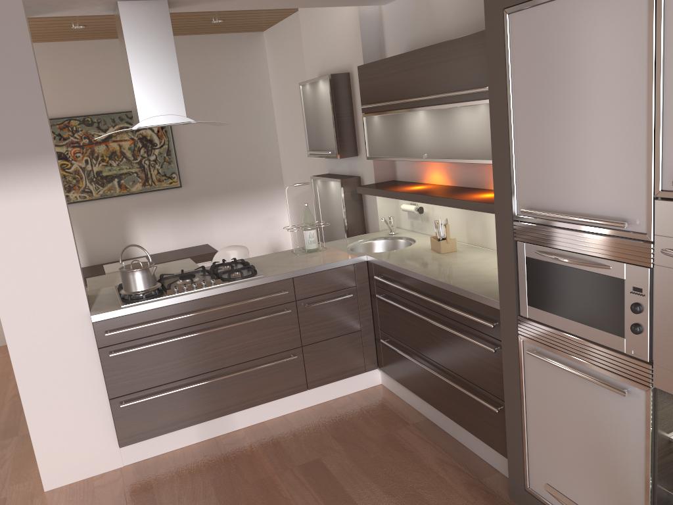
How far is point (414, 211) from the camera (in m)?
3.926
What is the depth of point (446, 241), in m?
3.413
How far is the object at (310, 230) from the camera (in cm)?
380.6
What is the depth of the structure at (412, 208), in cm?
394.1
